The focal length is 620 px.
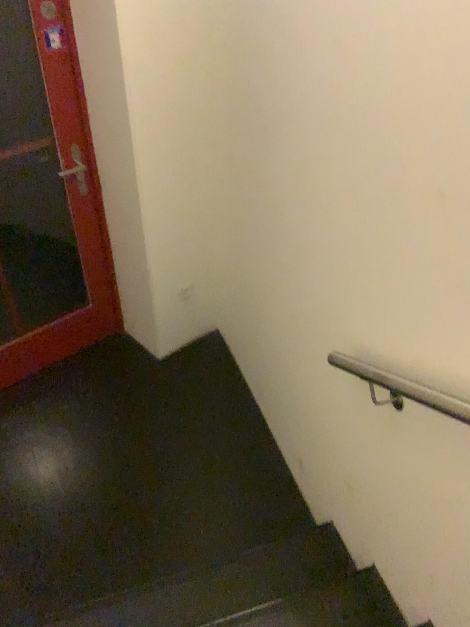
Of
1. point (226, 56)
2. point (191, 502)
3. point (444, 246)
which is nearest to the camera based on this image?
point (444, 246)

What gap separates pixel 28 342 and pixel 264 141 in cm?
162

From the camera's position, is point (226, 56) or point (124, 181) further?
point (124, 181)

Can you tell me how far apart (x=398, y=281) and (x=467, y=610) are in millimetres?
802

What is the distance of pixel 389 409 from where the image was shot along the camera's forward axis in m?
1.64

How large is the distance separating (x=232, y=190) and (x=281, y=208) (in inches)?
22.6

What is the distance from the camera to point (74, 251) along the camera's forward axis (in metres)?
3.38

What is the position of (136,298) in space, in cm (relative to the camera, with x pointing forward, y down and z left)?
(307, -7, 49)

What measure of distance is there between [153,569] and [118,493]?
42 cm

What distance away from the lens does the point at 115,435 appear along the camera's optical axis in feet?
9.14

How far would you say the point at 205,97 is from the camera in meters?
2.58

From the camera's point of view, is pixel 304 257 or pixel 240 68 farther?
pixel 240 68

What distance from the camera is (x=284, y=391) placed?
2.49 metres

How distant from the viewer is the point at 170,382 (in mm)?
3036

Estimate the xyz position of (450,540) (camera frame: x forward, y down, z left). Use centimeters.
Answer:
(148, 55, -52)

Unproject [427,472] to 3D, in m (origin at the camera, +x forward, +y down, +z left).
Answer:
(1.52, 0.39, -0.47)

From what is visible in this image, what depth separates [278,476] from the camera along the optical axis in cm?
261

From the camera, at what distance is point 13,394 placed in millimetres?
2967

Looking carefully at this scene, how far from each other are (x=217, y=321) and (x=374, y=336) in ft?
5.77

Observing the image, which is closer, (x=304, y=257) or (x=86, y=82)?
(x=304, y=257)

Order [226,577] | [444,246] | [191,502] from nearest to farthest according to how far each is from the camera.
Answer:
[444,246], [226,577], [191,502]

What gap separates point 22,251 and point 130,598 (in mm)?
2385

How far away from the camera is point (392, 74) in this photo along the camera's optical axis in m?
1.28
